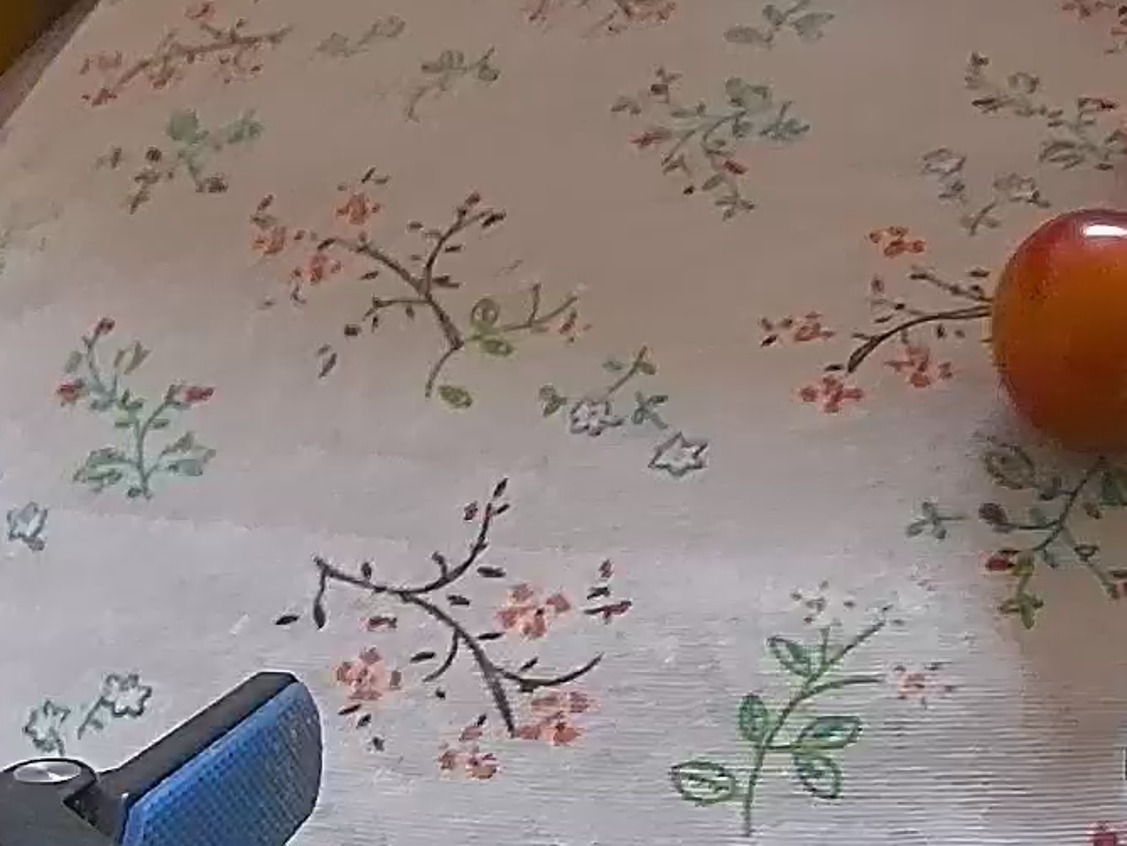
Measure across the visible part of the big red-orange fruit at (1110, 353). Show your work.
Physical size ~ 4.2 cm
Edges: (1103, 208), (1115, 452)
Size in pixels = sqrt((1115 - 1103)**2 + (452 - 208)**2) = 244 px
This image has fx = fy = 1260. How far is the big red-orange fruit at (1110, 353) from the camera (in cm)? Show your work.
Distance = focal length * physical size / size in pixels = 1260 * 4.2 / 244 = 21.7 cm
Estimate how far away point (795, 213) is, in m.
0.271
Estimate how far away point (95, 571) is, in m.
0.208
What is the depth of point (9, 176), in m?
0.288
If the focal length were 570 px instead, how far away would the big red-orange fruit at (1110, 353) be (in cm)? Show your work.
Distance = focal length * physical size / size in pixels = 570 * 4.2 / 244 = 9.8 cm
